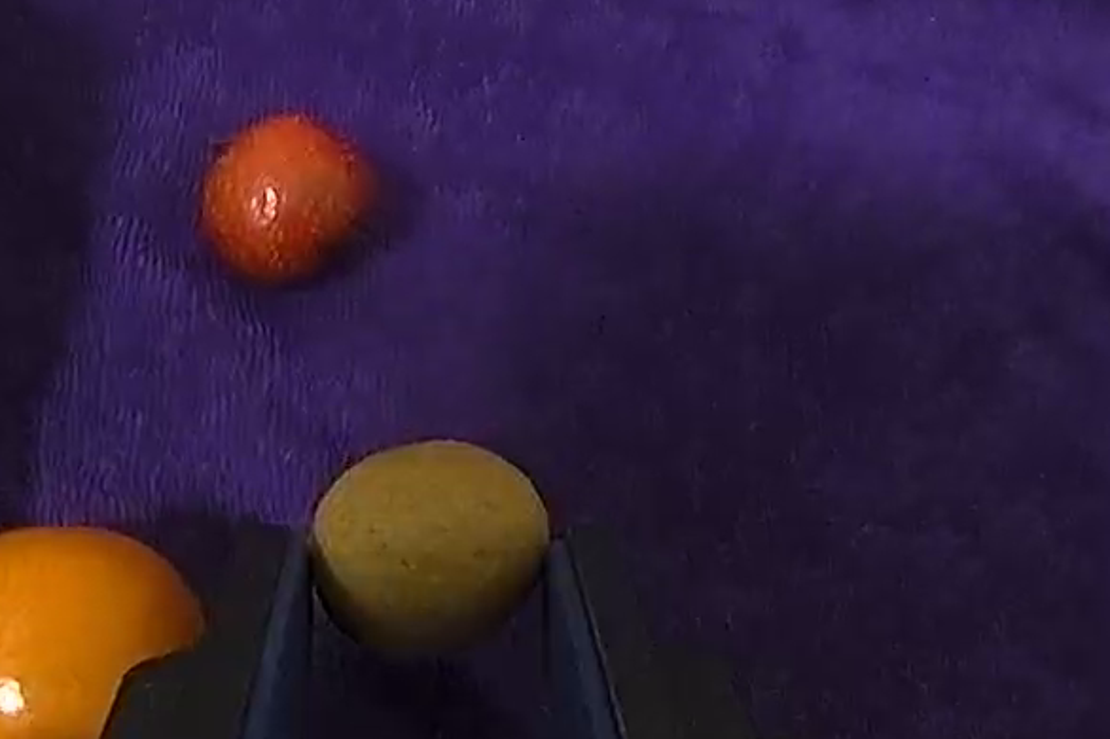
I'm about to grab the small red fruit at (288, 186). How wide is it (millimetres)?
20 millimetres.
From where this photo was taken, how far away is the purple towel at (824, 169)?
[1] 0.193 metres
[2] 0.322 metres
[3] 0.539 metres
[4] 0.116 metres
1
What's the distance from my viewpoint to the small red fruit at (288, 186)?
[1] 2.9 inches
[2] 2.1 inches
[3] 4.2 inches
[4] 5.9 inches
4
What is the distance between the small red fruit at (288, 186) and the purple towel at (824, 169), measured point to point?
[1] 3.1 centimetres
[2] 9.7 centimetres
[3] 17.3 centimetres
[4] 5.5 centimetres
2
